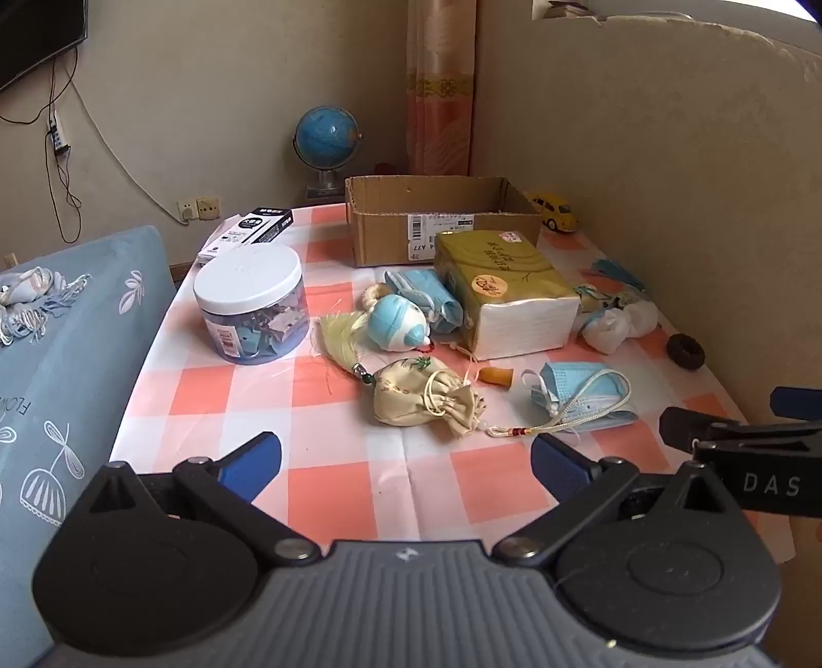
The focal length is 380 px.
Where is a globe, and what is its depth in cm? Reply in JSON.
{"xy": [327, 137], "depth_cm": 100.6}
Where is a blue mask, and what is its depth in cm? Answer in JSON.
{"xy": [563, 379], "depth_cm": 25.8}
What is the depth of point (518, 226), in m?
0.42
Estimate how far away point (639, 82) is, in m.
0.33
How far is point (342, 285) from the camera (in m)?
0.41
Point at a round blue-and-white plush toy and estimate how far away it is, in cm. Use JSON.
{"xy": [398, 326], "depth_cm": 30.0}
